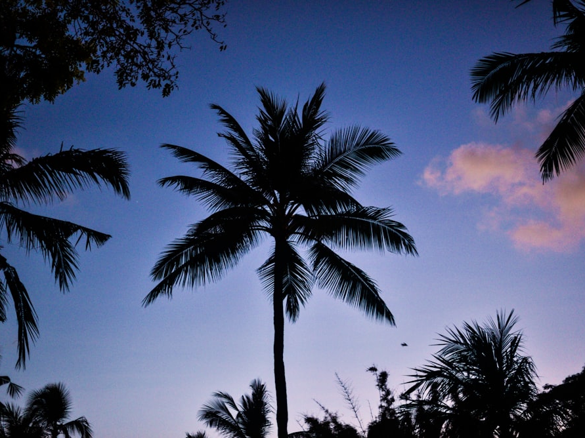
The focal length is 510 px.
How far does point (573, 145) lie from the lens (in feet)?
33.2

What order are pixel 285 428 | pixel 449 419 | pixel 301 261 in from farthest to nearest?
1. pixel 301 261
2. pixel 285 428
3. pixel 449 419

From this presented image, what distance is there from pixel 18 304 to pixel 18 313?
152mm

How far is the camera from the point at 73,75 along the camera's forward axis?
7.44 metres

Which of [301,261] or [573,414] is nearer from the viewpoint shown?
[573,414]

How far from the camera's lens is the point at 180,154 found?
15142 millimetres

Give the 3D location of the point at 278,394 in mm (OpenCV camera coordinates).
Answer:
(-355, 4313, 12649)

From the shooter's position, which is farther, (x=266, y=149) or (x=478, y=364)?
(x=266, y=149)

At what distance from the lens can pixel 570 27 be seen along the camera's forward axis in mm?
10246

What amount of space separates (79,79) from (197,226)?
6.97m

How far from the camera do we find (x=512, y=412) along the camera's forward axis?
8.75 meters

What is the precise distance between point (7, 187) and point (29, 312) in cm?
218

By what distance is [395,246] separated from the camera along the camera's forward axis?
46.4ft

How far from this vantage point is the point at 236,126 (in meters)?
15.4

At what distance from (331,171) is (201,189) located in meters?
3.81

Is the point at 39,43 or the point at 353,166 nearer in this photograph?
the point at 39,43

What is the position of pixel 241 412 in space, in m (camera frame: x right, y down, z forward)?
(-1.83, 7.03, 18.66)

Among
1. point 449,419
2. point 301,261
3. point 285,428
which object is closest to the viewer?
point 449,419

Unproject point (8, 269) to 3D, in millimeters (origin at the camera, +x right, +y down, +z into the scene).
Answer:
(-4963, 878, 9011)

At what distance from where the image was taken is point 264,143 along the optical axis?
15.0 m

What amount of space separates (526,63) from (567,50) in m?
0.75

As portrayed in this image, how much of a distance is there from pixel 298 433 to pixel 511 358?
246 inches

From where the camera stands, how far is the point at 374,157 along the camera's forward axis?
15022 millimetres
